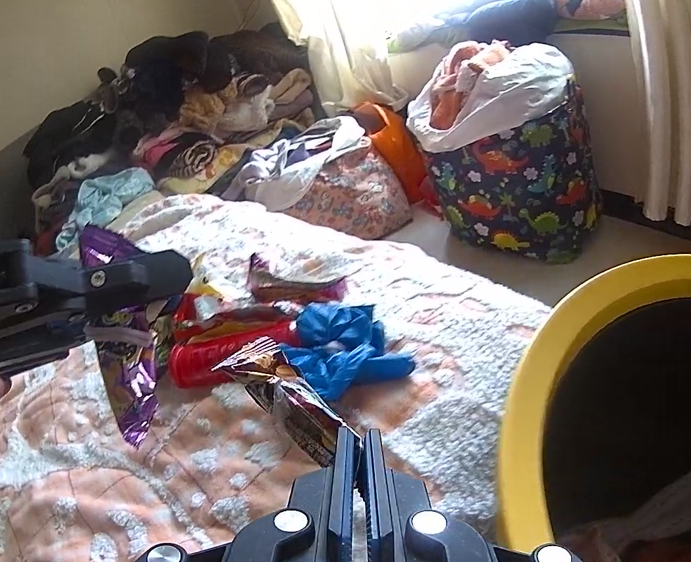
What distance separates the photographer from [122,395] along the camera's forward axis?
0.141 metres

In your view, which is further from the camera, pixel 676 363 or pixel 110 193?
pixel 110 193

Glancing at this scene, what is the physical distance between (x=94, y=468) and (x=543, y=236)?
111.8 cm

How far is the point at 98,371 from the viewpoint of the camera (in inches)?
12.69

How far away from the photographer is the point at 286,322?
0.258 metres

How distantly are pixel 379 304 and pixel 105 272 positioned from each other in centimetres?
19.5

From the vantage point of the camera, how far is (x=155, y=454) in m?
0.217

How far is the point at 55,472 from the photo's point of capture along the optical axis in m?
0.223

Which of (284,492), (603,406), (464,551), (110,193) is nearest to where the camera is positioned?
(464,551)

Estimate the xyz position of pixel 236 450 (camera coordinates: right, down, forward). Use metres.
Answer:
(-0.062, 0.093, 0.207)

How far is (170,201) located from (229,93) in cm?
102.1

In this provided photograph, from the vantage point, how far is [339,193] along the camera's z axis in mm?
1369

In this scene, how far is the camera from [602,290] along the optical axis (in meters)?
0.192

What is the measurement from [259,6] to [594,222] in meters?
1.882

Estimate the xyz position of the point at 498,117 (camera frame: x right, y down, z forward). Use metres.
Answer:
(0.366, -0.413, 0.885)

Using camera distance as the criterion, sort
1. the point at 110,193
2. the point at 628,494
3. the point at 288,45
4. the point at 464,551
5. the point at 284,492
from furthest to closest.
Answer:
1. the point at 288,45
2. the point at 110,193
3. the point at 628,494
4. the point at 284,492
5. the point at 464,551

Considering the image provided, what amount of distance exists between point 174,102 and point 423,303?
64.94 inches

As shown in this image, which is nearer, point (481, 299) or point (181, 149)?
point (481, 299)

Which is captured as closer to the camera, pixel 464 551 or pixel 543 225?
pixel 464 551

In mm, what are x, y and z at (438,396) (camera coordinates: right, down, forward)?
(50, 62, 208)

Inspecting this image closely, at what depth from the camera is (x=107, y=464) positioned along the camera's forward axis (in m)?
0.222

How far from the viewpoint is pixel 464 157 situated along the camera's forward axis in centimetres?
102.6

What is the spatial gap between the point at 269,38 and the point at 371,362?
6.482 feet
